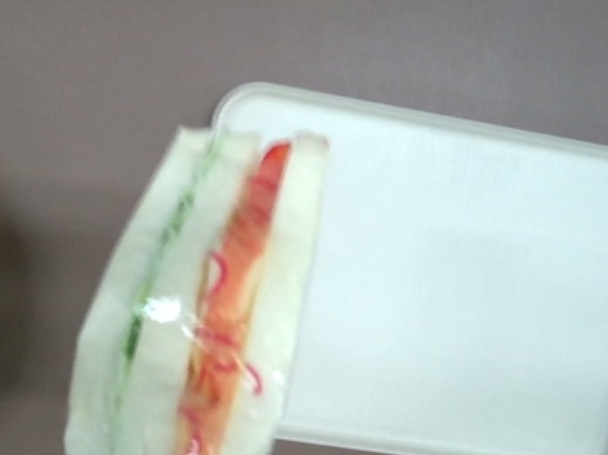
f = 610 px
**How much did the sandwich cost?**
I can't tell its price from the photo.

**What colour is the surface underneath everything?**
The surface is a greyish brown.

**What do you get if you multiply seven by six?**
Seven times six is forty-two.

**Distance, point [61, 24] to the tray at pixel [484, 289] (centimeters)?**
approximately 37.5 cm

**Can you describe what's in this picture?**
A sandwich in clear wrapping overlaps the edge of a pale tray on a plain greyish-brown surface.

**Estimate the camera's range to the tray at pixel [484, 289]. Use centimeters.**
approximately 49.2 cm

